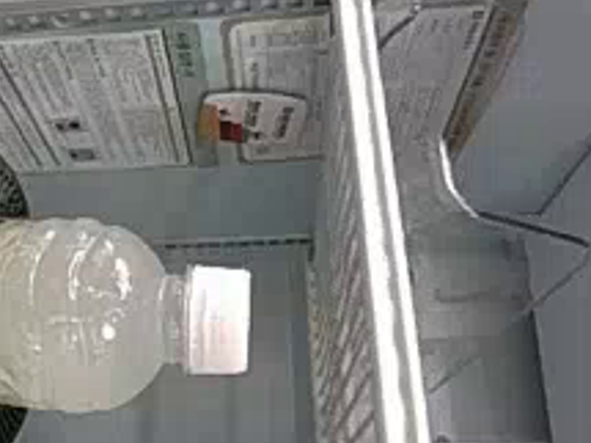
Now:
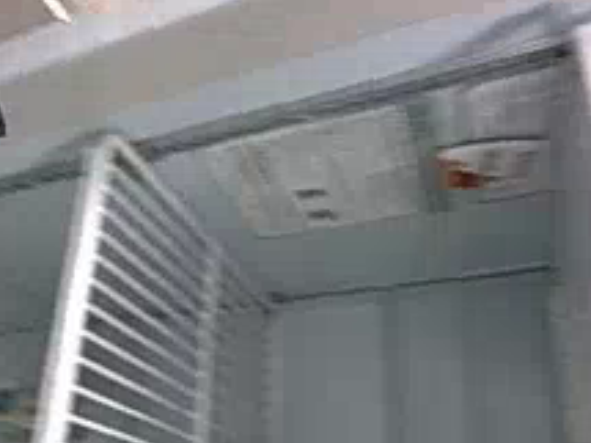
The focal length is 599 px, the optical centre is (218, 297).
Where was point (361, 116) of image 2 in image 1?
[122, 36]
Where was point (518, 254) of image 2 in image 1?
[278, 222]
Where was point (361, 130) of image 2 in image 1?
[122, 54]
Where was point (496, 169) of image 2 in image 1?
[259, 124]
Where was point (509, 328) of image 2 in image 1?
[266, 297]
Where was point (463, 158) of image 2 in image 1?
[229, 106]
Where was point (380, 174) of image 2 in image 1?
[144, 113]
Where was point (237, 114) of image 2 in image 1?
out of view
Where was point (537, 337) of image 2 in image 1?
[290, 306]
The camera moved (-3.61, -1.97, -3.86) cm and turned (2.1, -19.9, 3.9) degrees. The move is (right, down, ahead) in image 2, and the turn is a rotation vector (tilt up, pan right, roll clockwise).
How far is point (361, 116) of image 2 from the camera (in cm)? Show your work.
Same point in image 1: (122, 36)
Lens distortion: small
With the camera's turn undone = (122, 36) rotated by (-2.1, 19.9, -3.9) degrees = (315, 62)
Disparity in y = 62 - 116 = -54 px
Pixels from centre = 62 - 297 = -235 px
Depth = (focal length * move down - pixels from centre * move ahead) / disparity = (599 * (-1.97) - (-235) * (-3.86)) / (-54) = (-1180.03 - 907.1) / (-54) = -2087.13 / (-54) = 38.7 cm
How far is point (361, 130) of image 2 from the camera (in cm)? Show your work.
Same point in image 1: (122, 54)
Lens distortion: small
With the camera's turn undone = (122, 54) rotated by (-2.1, 19.9, -3.9) degrees = (316, 79)
Disparity in y = 79 - 130 = -51 px
Pixels from centre = 79 - 297 = -218 px
Depth = (focal length * move down - pixels from centre * move ahead) / disparity = (599 * (-1.97) - (-218) * (-3.86)) / (-51) = (-1180.03 - 841.48) / (-51) = -2021.51 / (-51) = 39.6 cm
